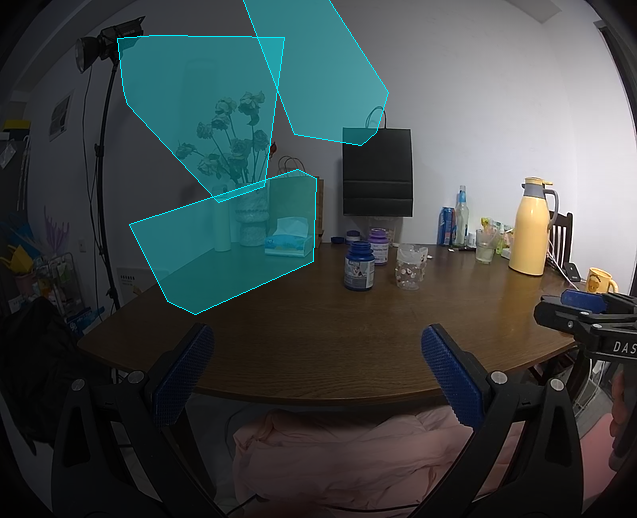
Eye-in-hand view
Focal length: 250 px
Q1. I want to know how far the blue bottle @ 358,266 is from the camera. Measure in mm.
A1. 490 mm

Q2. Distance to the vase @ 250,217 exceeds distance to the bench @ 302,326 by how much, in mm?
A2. 484 mm

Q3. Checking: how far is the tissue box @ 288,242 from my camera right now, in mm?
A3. 749 mm

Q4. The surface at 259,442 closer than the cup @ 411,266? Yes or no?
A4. Yes

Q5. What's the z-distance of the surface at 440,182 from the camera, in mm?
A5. 913 mm

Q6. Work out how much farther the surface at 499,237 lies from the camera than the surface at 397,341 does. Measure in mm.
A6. 481 mm

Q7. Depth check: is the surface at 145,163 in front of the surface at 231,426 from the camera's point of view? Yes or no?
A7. No

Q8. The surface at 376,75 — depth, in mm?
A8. 800 mm

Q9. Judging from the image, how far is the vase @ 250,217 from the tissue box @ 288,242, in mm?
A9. 210 mm

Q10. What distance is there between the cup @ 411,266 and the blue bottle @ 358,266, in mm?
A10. 112 mm

